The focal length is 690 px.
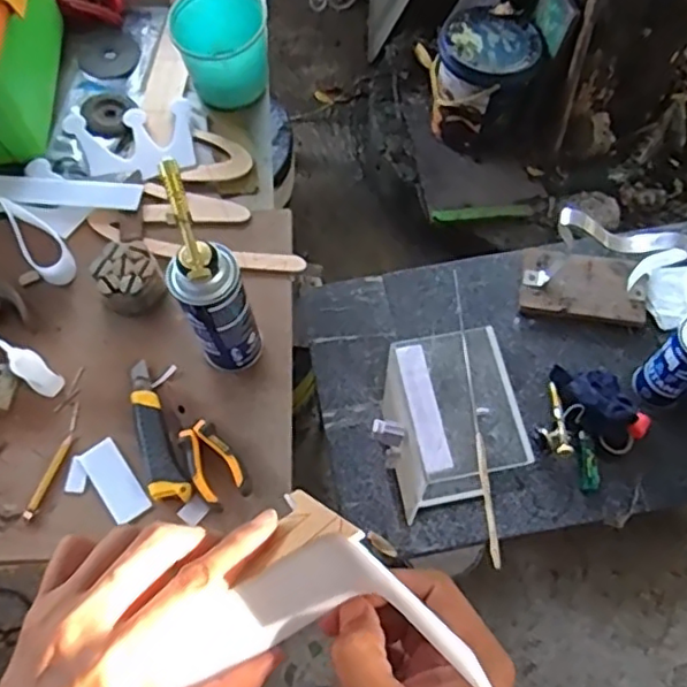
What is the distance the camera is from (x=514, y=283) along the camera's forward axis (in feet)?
3.370

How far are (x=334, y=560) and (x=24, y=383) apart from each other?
1.867ft

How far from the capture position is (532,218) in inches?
63.75

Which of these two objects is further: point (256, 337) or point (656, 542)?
point (656, 542)

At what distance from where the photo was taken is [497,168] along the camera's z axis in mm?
1682

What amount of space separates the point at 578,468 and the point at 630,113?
3.580 feet

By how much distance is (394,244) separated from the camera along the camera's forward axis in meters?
1.690

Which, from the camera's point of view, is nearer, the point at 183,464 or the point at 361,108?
the point at 183,464

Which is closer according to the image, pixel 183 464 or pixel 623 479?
pixel 183 464

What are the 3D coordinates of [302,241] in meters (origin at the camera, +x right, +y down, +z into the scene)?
(-0.104, -0.257, 1.742)

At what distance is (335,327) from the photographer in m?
1.011

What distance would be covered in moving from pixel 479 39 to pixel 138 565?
1.499 metres

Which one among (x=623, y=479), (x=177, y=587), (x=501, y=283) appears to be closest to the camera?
(x=177, y=587)

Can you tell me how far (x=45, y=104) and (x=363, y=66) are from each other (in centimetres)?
123.6

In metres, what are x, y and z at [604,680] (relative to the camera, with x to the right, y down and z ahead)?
(0.503, 0.649, 1.313)

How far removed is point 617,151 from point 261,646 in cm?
160.0

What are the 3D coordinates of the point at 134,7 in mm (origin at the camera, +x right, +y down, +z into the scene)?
(-312, -500, 1043)

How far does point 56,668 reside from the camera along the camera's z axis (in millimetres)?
280

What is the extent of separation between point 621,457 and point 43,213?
808 millimetres

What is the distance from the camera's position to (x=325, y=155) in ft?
6.133

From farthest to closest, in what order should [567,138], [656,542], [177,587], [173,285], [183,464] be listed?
1. [567,138]
2. [656,542]
3. [183,464]
4. [173,285]
5. [177,587]

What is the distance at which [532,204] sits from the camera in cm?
162.9

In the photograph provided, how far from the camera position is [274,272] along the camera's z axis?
82.1cm
